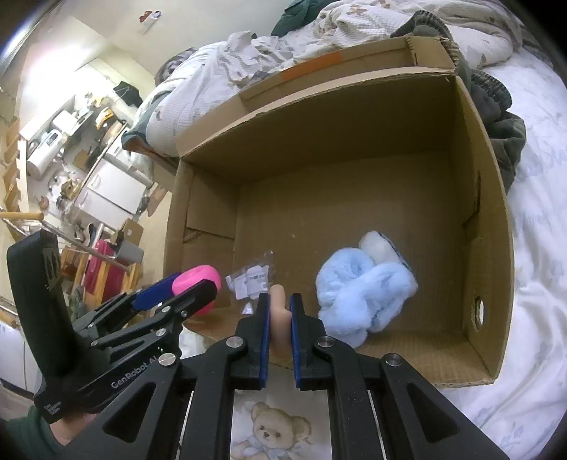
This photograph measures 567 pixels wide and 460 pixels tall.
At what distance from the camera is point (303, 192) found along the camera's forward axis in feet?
0.82

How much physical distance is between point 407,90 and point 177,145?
246 mm

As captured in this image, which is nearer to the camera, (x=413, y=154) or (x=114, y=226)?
(x=413, y=154)

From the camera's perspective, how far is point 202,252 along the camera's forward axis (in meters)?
0.25

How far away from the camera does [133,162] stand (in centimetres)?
73.2

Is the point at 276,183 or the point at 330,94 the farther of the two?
the point at 276,183

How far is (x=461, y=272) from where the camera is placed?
5.57 inches

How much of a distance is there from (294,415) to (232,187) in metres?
0.30

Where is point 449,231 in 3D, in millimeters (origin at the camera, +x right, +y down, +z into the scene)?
(151, -12, 153)

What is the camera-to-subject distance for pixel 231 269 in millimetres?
289

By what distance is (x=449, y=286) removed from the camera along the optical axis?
0.479ft

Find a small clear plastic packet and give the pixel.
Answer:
(250, 283)

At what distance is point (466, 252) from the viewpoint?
0.13m

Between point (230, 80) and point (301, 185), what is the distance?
0.47m

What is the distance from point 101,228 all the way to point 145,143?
2.10 meters

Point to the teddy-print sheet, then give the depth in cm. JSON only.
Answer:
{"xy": [273, 431], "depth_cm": 17.2}

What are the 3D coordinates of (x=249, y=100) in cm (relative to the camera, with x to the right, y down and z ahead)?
(-5.6, -24.9, 31.2)

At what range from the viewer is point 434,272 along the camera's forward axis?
0.514ft

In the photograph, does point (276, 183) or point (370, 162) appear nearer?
point (370, 162)
